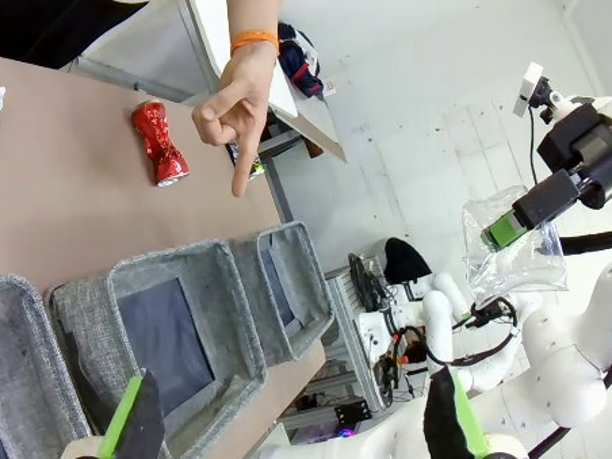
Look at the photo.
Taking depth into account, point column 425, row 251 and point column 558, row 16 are 201cm apart.
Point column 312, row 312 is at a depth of 104cm.
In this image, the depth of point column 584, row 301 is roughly 320cm.
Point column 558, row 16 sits 302cm from the camera.
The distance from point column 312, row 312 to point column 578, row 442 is 353cm.
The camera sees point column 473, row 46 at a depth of 324cm.
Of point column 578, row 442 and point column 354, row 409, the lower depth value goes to point column 354, row 409.
